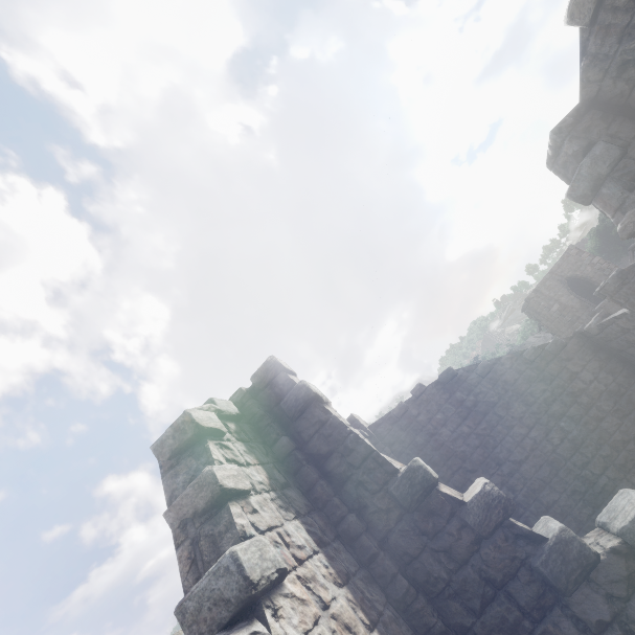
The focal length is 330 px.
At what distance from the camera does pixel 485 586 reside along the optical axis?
443cm

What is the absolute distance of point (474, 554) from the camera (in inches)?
181

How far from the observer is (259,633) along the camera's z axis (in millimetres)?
2610

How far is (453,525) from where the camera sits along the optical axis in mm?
4801

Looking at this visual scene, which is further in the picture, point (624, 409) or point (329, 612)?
point (624, 409)

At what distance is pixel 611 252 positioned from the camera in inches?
2729

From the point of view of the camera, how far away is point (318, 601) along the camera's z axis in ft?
11.2

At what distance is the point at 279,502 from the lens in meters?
4.53

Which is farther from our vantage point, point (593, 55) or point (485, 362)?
point (485, 362)

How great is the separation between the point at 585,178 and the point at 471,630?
742cm

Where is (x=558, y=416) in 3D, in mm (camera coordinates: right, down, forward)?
(8993, 3719, 12297)

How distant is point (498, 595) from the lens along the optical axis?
14.3ft

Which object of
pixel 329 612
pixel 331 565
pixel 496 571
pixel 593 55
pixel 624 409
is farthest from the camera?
pixel 624 409

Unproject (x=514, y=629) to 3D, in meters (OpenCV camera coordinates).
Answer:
(2.52, 3.99, 4.19)

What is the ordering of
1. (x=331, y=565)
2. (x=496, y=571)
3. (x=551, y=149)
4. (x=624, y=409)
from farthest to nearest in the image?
(x=624, y=409) > (x=551, y=149) > (x=496, y=571) > (x=331, y=565)

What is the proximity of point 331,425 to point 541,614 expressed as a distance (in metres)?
3.66

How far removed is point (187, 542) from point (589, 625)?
487cm

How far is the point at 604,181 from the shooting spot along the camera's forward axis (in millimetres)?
5856

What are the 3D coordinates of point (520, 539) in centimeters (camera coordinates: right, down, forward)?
(276, 302, 447)

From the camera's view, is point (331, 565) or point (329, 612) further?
point (331, 565)

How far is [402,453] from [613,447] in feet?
23.9

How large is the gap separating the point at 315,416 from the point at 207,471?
8.62 ft

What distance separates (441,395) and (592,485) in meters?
5.59
